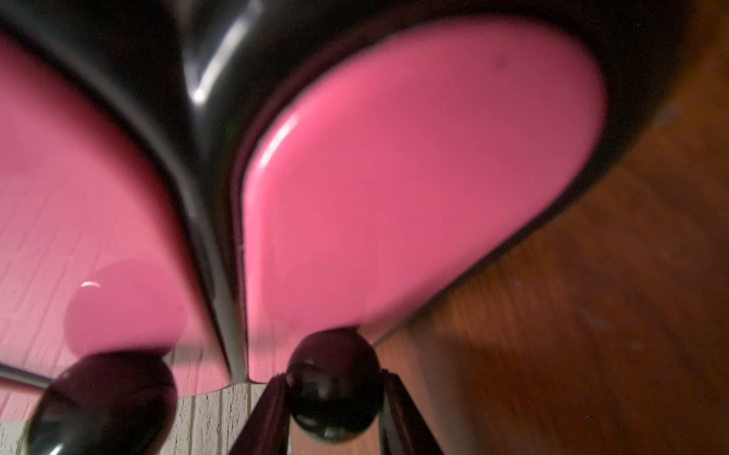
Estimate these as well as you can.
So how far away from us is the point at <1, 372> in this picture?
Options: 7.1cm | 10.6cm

7.1cm

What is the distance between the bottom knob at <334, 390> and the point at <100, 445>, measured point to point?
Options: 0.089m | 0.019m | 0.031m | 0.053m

0.053m

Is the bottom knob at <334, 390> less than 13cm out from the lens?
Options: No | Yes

Yes

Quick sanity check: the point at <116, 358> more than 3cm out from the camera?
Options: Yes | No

Yes

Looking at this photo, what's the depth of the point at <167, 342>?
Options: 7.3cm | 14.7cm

7.3cm

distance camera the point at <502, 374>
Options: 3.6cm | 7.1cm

7.1cm

